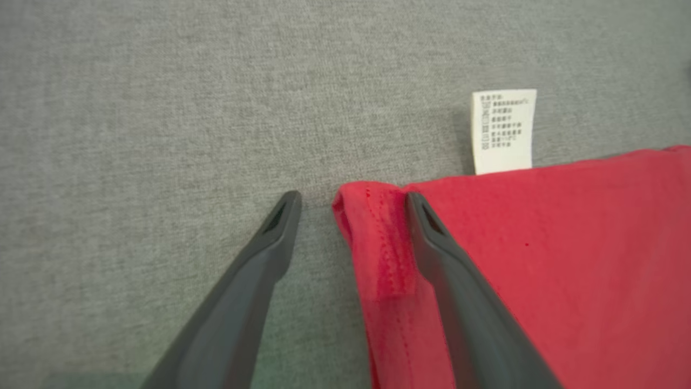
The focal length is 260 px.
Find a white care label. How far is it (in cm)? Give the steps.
Location: (503, 132)
Opposite edges: (503, 89), (506, 170)
Apparent span = sqrt((506 - 503)**2 + (170 - 89)**2) = 81 px
Physical span ~ 3.4 cm
Distance = focal length * physical span / apparent span = 260 * 3.4 / 81 = 10.9 cm
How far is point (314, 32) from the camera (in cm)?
11.4
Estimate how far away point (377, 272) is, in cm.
8.9
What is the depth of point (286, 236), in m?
0.08
